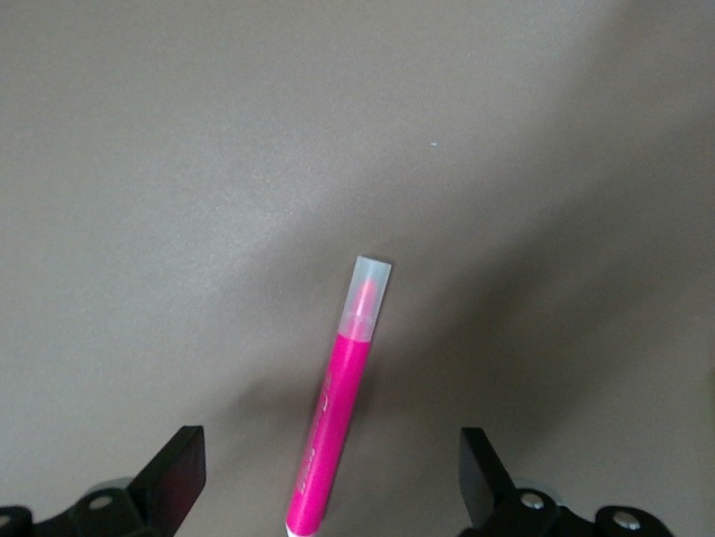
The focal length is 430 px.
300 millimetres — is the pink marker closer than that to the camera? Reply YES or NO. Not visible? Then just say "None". YES
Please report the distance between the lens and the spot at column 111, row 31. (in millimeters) 180 millimetres
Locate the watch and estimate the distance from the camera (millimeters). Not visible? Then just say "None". None
